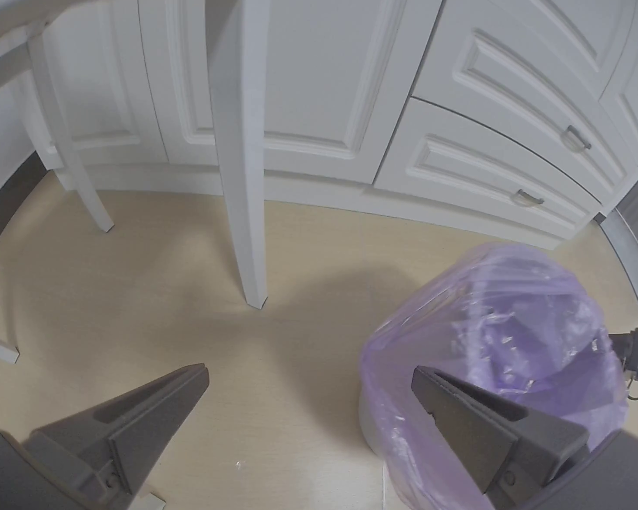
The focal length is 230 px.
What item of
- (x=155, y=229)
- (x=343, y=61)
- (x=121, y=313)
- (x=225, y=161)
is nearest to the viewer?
(x=225, y=161)

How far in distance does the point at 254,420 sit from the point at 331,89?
474 millimetres

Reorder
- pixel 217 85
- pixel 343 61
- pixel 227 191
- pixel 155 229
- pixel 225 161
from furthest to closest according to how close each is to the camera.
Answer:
pixel 155 229
pixel 343 61
pixel 227 191
pixel 225 161
pixel 217 85

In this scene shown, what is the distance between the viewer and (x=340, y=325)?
0.342m

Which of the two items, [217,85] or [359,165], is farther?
[359,165]

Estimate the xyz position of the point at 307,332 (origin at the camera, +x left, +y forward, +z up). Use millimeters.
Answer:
(17, 326, -115)

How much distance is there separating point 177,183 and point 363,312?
45.9 cm

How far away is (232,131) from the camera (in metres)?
0.126

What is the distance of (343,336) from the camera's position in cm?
33.3

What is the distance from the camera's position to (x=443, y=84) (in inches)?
10.57

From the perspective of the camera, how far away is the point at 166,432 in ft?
0.181

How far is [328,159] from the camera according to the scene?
1.286ft

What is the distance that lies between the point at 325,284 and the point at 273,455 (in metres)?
0.267

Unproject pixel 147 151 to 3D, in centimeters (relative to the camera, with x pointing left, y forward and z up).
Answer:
(32.8, 34.1, 20.2)

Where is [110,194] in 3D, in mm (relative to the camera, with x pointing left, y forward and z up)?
(506, 410, 150)

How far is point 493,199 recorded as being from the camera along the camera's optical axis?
454 millimetres

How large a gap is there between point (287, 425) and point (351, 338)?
0.156 m

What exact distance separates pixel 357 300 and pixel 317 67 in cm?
36.4

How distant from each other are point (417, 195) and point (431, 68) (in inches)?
10.02

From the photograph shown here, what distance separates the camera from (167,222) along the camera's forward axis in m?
0.395

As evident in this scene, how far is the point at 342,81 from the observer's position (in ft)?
0.916

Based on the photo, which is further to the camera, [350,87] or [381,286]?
[381,286]
